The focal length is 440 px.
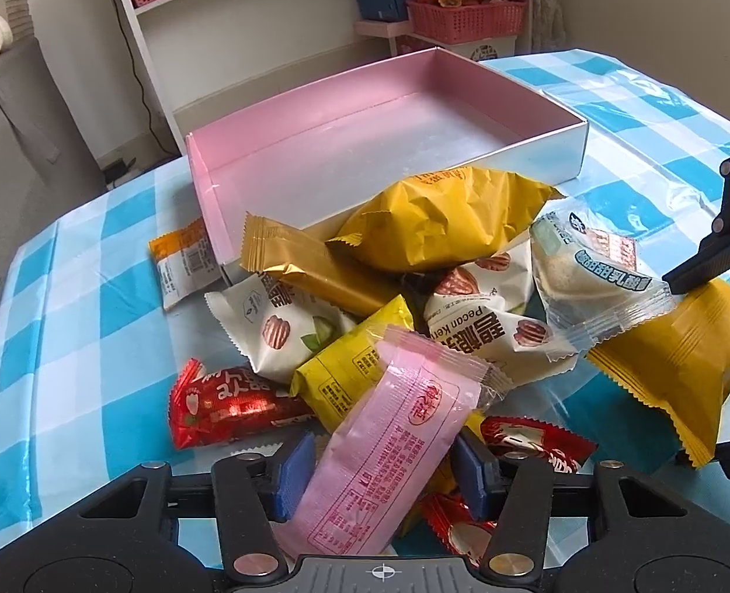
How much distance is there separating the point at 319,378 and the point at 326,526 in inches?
2.28

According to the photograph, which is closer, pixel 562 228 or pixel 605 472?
pixel 605 472

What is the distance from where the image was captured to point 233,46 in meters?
1.090

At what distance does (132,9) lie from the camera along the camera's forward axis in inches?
23.28

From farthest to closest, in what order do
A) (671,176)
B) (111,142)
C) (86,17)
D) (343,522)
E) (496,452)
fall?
(111,142) → (86,17) → (671,176) → (496,452) → (343,522)

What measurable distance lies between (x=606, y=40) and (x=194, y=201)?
1150 millimetres

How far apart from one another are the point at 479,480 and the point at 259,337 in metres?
0.107

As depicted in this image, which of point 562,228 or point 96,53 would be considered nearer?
point 562,228

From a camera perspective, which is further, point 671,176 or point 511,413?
point 671,176

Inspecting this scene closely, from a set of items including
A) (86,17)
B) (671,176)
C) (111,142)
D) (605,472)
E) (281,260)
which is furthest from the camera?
(111,142)

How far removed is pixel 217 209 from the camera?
0.310m

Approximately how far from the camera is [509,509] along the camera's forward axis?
0.237 ft

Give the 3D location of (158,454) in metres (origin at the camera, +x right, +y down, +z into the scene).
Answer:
(-0.109, 0.080, 0.198)

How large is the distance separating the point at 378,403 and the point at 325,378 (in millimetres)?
36

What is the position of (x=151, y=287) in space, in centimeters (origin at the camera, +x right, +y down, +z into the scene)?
(-14.9, -0.9, 27.9)

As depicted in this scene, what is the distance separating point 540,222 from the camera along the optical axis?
20.3 cm

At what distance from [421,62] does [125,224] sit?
0.313 m

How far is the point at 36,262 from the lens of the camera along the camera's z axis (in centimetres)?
33.4

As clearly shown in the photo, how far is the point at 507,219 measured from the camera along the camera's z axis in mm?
211

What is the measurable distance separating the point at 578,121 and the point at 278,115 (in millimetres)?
251

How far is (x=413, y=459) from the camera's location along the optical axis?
13.2cm

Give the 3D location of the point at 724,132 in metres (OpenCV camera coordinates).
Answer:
(0.384, -0.190, 0.328)

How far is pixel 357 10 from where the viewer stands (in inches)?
46.56
